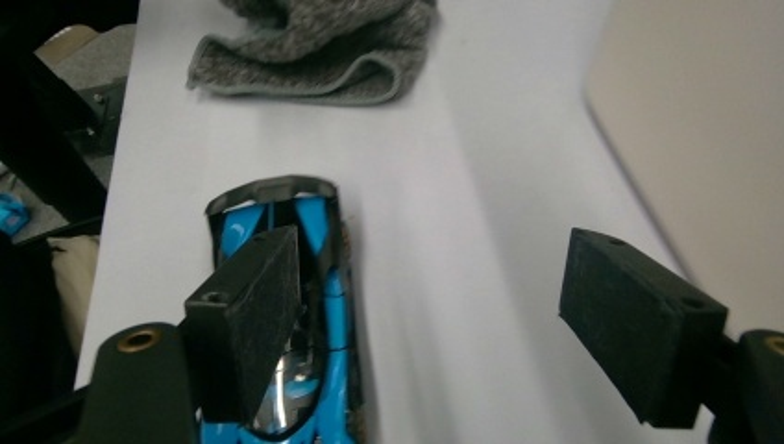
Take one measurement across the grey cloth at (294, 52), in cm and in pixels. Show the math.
Real size ≈ 15.9 cm
Edge pixels: (196, 52), (426, 52)
Apparent size = 426 - 196 = 230 px
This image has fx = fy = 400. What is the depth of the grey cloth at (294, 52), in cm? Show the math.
Distance from the camera = focal length × real size / apparent size = 400 × 15.9 / 230 = 27.7 cm
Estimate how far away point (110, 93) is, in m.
1.315
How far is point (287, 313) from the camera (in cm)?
9.2
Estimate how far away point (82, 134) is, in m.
1.223
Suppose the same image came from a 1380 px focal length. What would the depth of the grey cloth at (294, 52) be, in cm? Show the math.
Distance from the camera = focal length × real size / apparent size = 1380 × 15.9 / 230 = 95.4 cm
